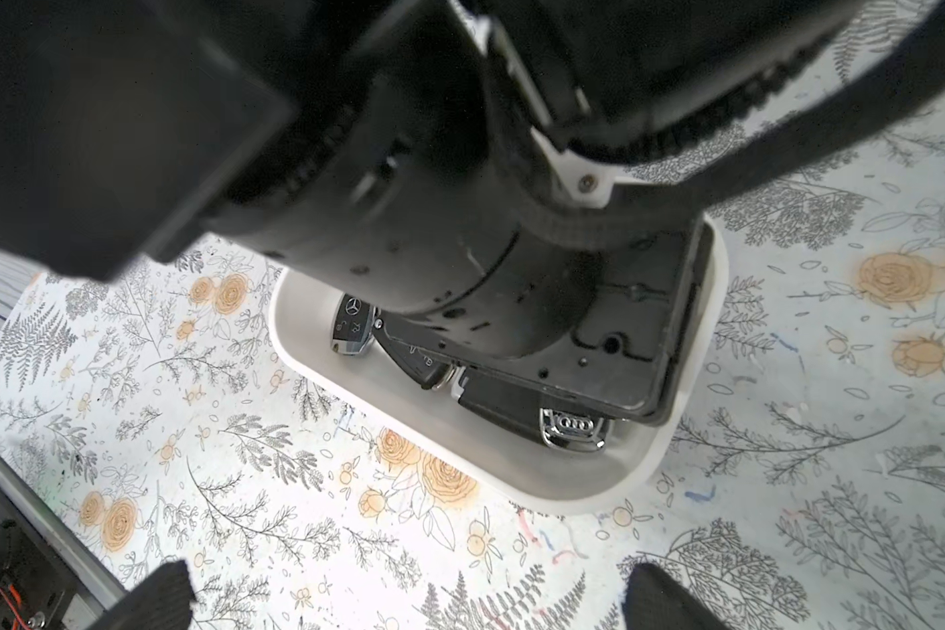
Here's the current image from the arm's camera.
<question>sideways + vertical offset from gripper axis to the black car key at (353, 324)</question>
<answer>The gripper should go 0.042 m to the left and 0.057 m down.</answer>
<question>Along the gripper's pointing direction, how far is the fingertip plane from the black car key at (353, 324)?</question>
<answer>Estimated 0.239 m.</answer>
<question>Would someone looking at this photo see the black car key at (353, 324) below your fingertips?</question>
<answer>No.</answer>
